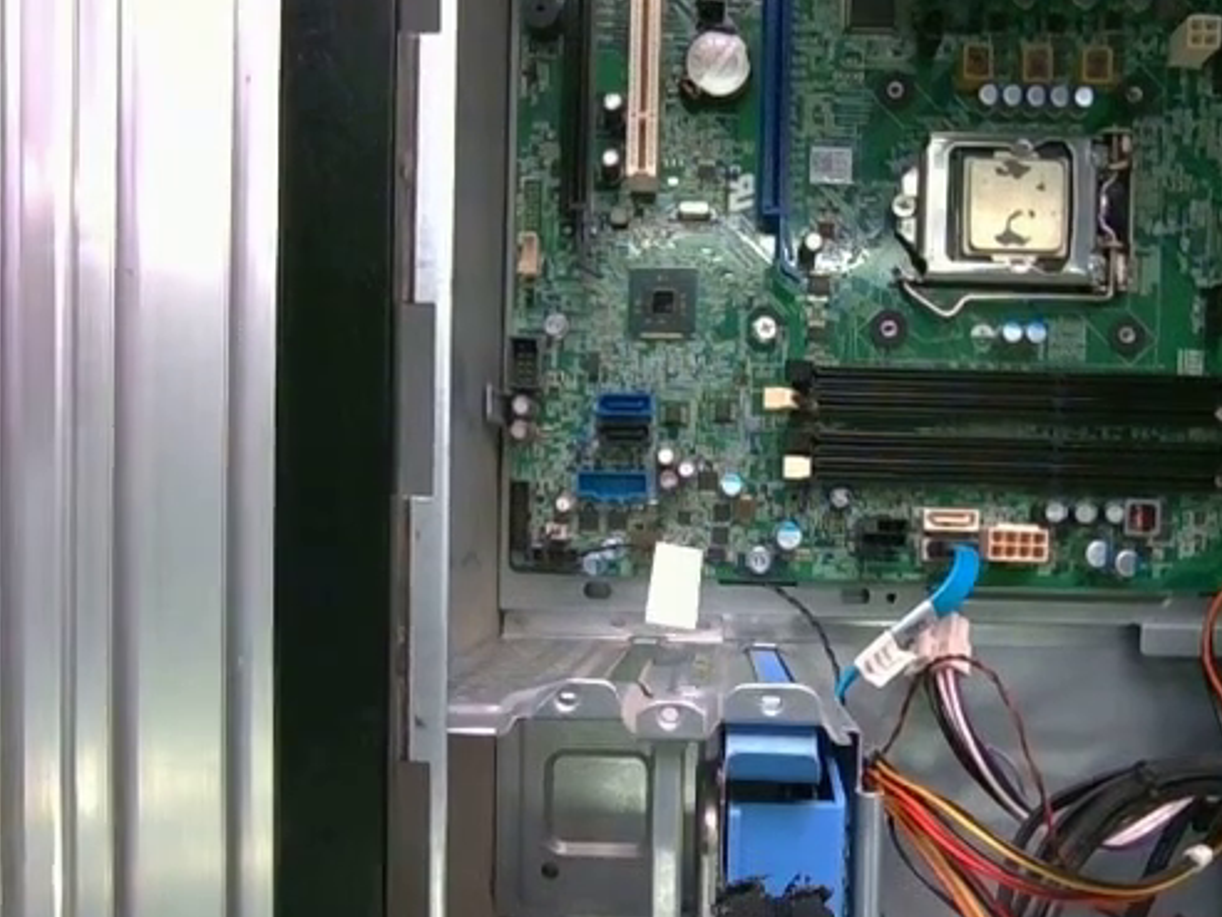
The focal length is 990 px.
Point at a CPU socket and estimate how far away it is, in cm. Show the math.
Location: (997, 212)
Opposite edges: (895, 213), (1128, 216)
Size in pixels = √((1128 - 895)² + (216 - 213)²) = 233 px
True size ≈ 7.4 cm
Depth = focal length · true size / size in pixels = 990 · 7.4 / 233 = 31.4 cm
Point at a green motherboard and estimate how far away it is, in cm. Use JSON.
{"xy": [902, 242], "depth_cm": 31.2}
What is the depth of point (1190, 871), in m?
0.27
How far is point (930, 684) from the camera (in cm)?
31.3
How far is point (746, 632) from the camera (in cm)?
33.0
